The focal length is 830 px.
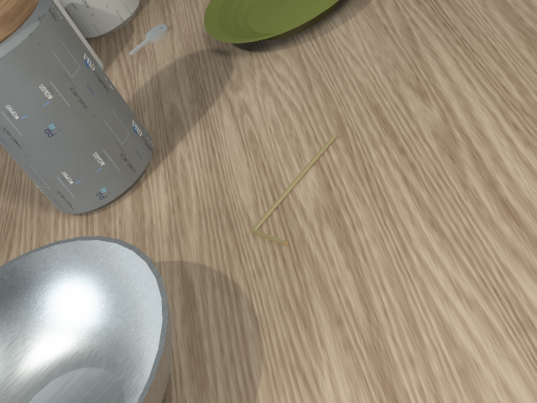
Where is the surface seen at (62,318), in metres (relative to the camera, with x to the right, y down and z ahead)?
(-0.120, 0.068, 0.484)

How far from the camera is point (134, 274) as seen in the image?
44.9 cm

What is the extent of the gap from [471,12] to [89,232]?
0.295 metres

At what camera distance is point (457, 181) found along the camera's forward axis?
0.445m

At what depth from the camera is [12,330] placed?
48.7 centimetres

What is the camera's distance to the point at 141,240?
53.4cm

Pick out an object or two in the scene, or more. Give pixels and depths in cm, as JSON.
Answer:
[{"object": "hex key", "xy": [286, 193], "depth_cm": 49.9}]

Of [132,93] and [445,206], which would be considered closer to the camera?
[445,206]

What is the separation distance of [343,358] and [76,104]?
0.813ft

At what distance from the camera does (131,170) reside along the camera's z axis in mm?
570

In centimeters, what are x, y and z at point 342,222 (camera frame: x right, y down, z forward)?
(4.1, 1.2, 46.3)

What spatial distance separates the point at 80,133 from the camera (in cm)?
53.8

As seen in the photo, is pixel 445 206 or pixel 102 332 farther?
pixel 102 332

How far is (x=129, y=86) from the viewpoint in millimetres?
689

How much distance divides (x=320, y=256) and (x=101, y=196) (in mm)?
185

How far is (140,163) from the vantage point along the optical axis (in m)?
0.576

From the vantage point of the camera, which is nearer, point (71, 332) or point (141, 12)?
point (71, 332)

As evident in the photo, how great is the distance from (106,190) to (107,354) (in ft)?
0.453
